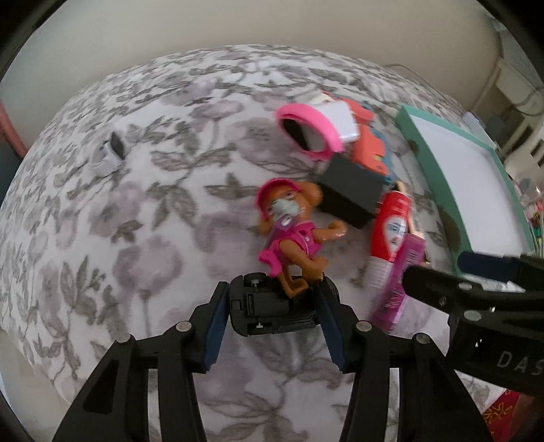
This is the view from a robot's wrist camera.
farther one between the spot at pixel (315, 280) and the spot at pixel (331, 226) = the spot at pixel (331, 226)
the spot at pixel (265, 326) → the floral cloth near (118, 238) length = 14.6 cm
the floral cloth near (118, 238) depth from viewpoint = 14.9 cm
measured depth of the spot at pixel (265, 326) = 10.4 cm
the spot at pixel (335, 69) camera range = 28.8 cm
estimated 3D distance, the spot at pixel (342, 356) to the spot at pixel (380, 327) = 7.5 cm
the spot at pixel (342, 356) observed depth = 6.7 cm
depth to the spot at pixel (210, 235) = 15.4 cm
